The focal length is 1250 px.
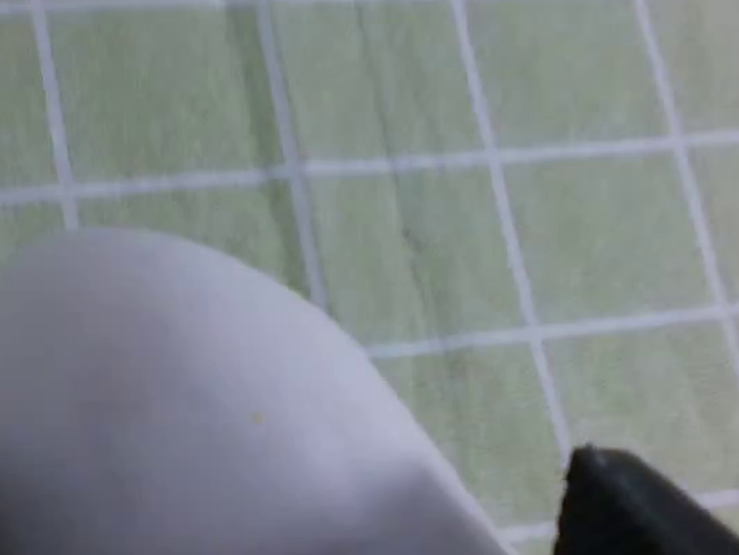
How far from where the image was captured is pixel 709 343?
287 mm

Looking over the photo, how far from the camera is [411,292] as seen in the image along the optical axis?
0.26 metres

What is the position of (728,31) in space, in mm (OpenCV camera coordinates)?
(86, -60, 312)

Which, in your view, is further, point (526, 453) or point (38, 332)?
point (526, 453)

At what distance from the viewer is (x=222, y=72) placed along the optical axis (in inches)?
10.19

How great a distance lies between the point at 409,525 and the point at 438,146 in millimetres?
174

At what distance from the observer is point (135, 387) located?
10.4 cm

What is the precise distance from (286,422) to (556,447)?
0.554 ft

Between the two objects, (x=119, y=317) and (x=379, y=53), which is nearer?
(x=119, y=317)

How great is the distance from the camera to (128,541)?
0.10 metres

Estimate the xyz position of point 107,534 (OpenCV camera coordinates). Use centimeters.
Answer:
(-2.1, 2.1, 9.9)

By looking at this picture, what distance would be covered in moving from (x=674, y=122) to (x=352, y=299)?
0.306 feet

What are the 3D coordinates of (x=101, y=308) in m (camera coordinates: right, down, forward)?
(-0.024, 0.003, 0.111)

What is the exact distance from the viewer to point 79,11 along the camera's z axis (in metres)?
0.25

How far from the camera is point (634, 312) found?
0.926 feet

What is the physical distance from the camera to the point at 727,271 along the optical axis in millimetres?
294

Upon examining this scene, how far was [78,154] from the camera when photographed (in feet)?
0.80

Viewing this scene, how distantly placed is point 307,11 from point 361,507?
182 millimetres

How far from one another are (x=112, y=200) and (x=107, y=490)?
0.490 ft

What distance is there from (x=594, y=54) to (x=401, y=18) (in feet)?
0.16

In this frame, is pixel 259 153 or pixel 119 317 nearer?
pixel 119 317
